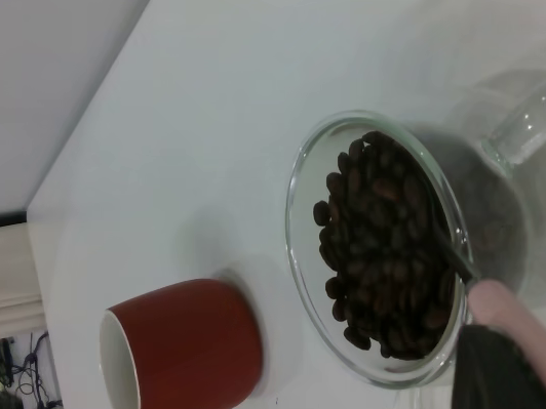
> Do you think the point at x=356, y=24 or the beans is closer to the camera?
The beans.
